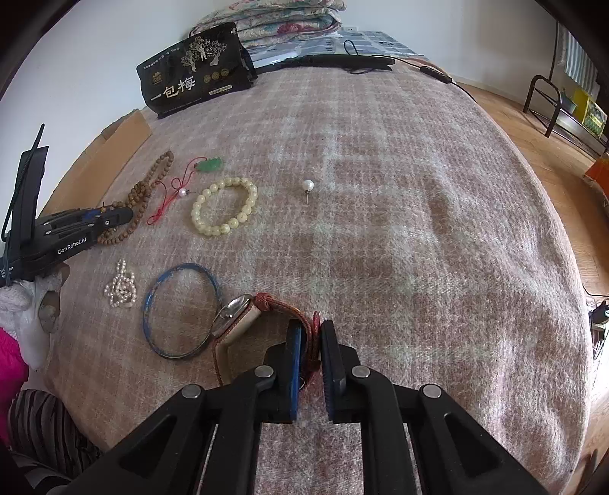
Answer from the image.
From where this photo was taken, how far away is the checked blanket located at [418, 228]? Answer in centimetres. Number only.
14.3
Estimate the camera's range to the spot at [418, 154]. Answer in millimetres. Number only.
176
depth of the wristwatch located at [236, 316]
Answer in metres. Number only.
0.119
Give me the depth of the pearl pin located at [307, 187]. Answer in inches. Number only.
6.7
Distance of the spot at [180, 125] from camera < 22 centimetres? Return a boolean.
False
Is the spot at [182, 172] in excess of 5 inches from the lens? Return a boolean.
True
